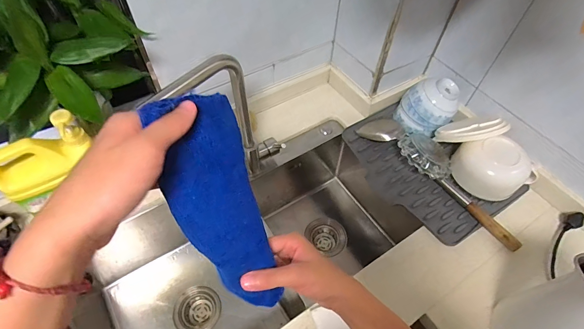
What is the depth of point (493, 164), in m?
0.653
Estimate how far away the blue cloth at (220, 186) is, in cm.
30.1
